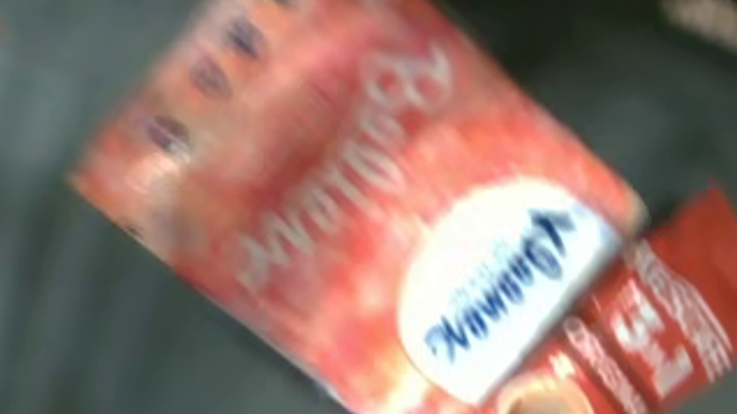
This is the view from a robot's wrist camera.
Between the surface at column 137, row 28 and the surface at column 322, row 126, the more distant from the lens is the surface at column 137, row 28.
The distance of the surface at column 51, row 246 from the surface at column 303, row 79 is about 6 cm.
From the look of it, the surface at column 502, row 3 is 13 cm from the camera.
Depth-wise, of the surface at column 303, row 79 and the surface at column 51, row 246, the nearer is the surface at column 303, row 79.
In the real scene, the surface at column 257, row 31 and the surface at column 502, row 3 are separated by 5 cm, point to point.
Measured from the camera, the surface at column 382, row 91 is 11 cm away.
The 3D distance between the surface at column 137, row 28 and the surface at column 322, row 126 comes to 5 cm.
